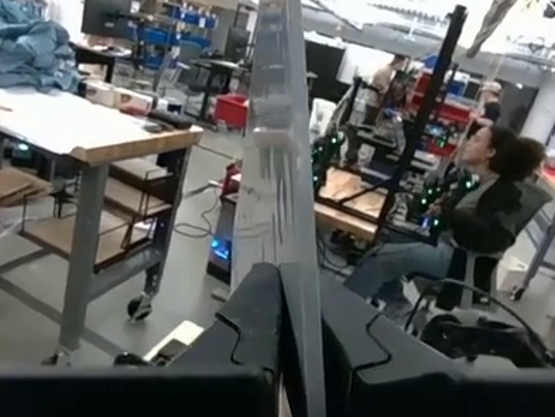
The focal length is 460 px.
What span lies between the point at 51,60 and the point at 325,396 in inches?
83.19

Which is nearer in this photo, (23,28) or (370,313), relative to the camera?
(370,313)

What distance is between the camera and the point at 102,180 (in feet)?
5.005

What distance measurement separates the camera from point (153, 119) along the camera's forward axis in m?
1.935

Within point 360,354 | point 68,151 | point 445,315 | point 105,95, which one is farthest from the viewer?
point 105,95

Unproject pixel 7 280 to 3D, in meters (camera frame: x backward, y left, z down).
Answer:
(-2.235, 1.378, 0.368)

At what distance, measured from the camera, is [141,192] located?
201.0 cm

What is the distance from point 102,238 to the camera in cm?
192.2

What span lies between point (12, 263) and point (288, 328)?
8.916 ft

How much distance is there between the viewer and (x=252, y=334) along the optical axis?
0.068 meters

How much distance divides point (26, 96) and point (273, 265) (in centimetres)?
193.0

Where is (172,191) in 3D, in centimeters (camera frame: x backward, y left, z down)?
(-205.5, 47.9, -7.8)

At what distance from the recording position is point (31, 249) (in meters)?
2.548

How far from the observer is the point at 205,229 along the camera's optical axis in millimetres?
3446

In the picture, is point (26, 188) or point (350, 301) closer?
point (350, 301)

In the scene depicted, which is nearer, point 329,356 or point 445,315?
point 329,356

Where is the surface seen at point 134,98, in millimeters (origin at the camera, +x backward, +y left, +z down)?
(-2023, 649, -500)

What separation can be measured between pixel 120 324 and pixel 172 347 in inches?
52.90

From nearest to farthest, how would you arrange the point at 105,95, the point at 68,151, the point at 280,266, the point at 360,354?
the point at 360,354 < the point at 280,266 < the point at 68,151 < the point at 105,95

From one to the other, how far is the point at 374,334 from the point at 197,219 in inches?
139.88

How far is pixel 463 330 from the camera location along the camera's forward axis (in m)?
0.634

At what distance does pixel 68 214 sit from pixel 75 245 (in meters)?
0.572

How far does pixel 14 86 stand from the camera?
1.754 m
